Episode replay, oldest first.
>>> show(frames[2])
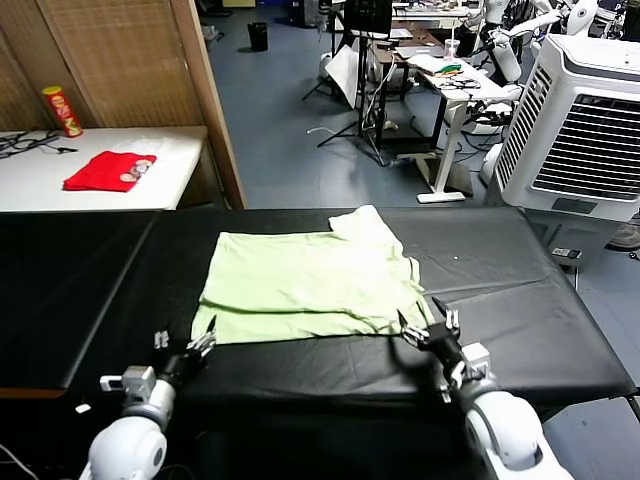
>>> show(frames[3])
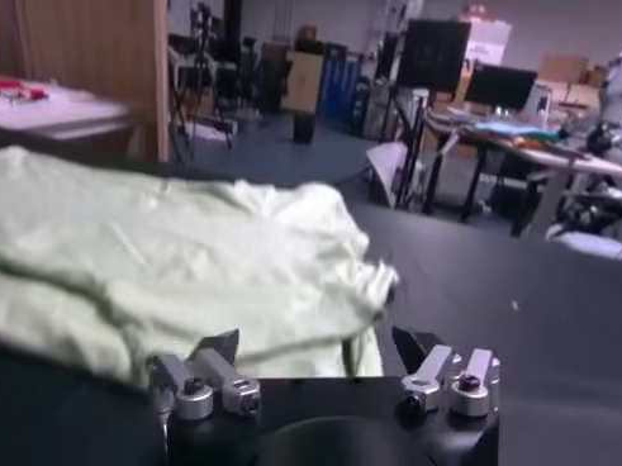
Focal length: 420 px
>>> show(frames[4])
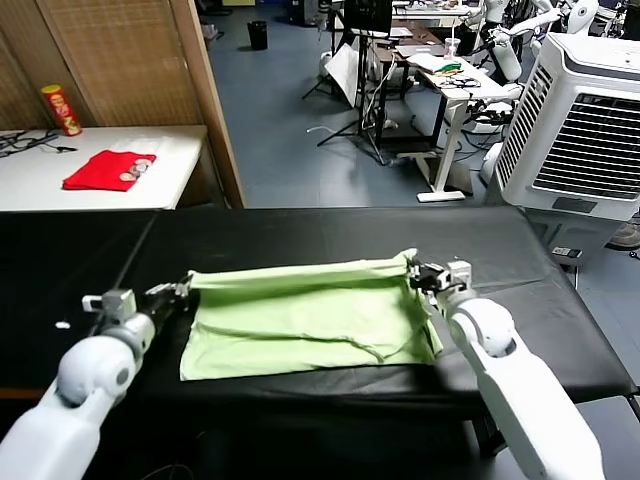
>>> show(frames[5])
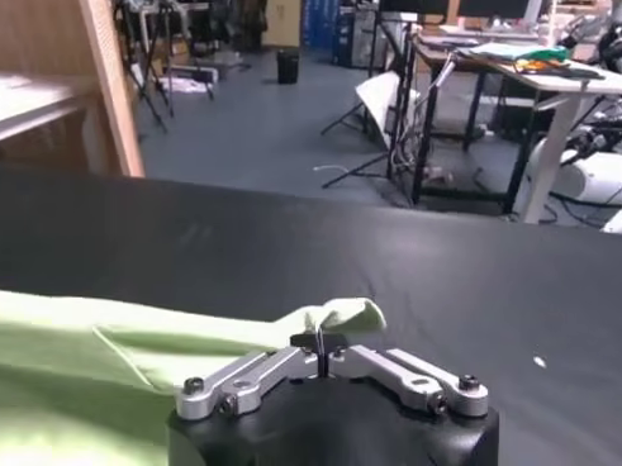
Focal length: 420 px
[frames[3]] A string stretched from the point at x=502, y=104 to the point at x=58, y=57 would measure 3.4 m.
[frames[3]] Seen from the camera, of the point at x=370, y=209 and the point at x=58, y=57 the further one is the point at x=58, y=57.
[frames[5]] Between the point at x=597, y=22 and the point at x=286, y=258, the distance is 2.8 m.
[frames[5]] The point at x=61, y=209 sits 0.5 m from the camera.
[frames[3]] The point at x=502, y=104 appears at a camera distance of 3.6 m.
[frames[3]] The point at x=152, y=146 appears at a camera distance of 1.2 m.
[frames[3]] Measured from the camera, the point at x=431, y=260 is 0.5 m away.
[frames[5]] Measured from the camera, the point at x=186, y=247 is 0.4 m away.
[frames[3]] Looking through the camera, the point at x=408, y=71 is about 2.1 m away.
